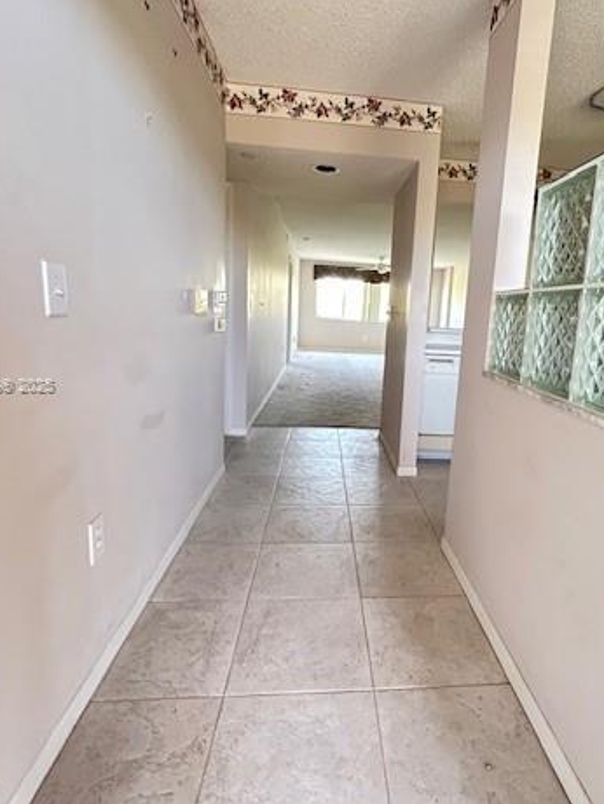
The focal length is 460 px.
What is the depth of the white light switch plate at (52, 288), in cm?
101.8
